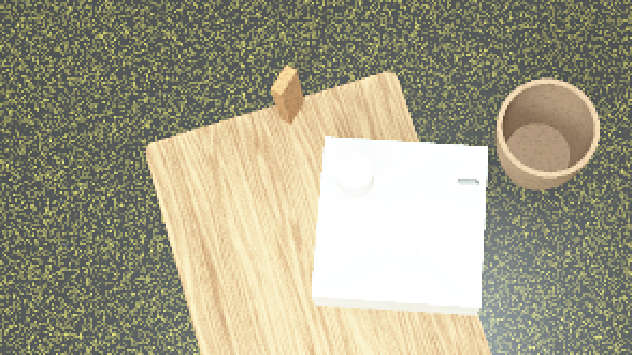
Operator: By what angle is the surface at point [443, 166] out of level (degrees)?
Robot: 0°
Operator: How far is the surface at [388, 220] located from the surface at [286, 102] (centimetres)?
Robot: 14.4 cm
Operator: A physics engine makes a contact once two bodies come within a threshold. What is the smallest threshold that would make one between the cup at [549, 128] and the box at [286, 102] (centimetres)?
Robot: 18.5 cm
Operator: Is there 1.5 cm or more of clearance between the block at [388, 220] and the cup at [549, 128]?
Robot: no
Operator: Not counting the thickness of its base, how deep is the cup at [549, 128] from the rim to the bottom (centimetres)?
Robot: 8.5 cm
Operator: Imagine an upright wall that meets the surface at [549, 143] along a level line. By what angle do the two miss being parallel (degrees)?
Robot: 89°
